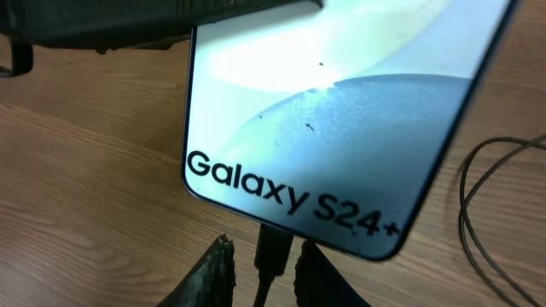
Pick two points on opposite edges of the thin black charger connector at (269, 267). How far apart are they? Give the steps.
Actual size ≈ 1.1 cm
Edge pixels: (255, 264), (284, 270)
Size in pixels = √((284 − 255)² + (270 − 264)²) = 30 px
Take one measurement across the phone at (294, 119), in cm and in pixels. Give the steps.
Actual size ≈ 6.6 cm
Edge pixels: (186, 111), (455, 131)
Size in pixels = √((455 − 186)² + (131 − 111)²) = 270 px
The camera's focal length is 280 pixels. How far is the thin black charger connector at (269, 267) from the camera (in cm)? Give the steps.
Distance = focal length × actual size / size in pixels = 280 × 1.1 / 30 = 10.3 cm
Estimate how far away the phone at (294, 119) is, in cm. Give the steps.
Distance = focal length × actual size / size in pixels = 280 × 6.6 / 270 = 6.8 cm
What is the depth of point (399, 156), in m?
0.065
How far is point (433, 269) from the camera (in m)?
0.314
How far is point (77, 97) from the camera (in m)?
0.520
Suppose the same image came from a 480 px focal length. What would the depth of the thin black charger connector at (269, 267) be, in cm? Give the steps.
Distance = focal length × actual size / size in pixels = 480 × 1.1 / 30 = 17.6 cm
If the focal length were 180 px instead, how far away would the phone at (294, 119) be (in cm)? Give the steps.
Distance = focal length × actual size / size in pixels = 180 × 6.6 / 270 = 4.4 cm
